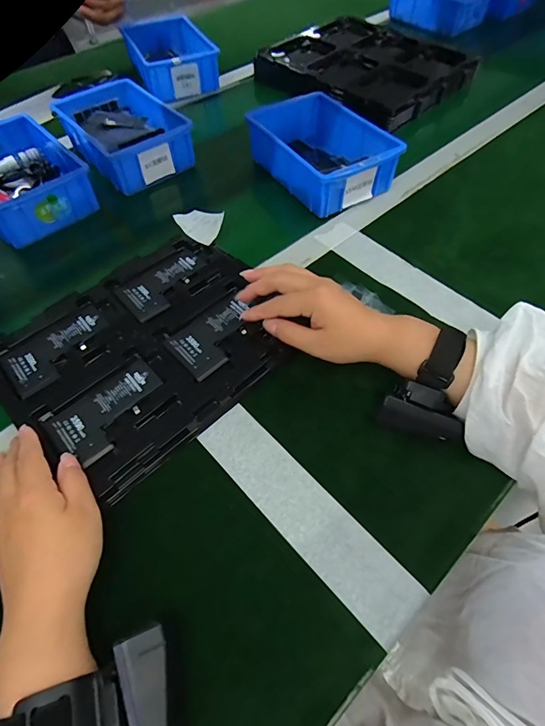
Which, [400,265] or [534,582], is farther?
[400,265]

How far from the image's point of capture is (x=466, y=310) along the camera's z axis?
42.5 cm

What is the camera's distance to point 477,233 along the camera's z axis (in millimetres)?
487

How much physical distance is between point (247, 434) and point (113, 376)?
13.9 centimetres

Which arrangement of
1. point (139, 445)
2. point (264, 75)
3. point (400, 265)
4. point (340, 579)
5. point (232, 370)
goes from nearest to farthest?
1. point (340, 579)
2. point (139, 445)
3. point (232, 370)
4. point (400, 265)
5. point (264, 75)

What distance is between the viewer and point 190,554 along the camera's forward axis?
291 millimetres

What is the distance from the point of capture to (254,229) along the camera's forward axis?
0.61 meters

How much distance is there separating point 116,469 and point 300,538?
158 millimetres

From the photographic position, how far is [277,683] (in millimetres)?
254

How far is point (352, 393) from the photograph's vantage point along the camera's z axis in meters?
0.36

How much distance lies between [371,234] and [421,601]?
15.67 inches

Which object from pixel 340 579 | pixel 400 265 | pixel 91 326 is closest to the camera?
pixel 340 579

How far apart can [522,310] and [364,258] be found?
19.3cm

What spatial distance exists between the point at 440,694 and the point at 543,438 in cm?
18.6

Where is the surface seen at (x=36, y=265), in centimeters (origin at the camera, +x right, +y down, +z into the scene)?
(-32.7, -13.5, 53.2)

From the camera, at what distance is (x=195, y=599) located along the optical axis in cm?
27.4

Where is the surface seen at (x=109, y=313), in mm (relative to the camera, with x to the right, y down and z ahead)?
(-173, -53, 409)

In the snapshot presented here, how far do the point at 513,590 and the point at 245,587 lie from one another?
0.577ft

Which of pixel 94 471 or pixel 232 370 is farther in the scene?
pixel 232 370

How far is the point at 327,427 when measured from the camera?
350 millimetres

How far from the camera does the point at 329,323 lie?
32.7cm

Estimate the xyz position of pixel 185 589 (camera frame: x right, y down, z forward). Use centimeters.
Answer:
(-6.3, 16.3, 27.6)
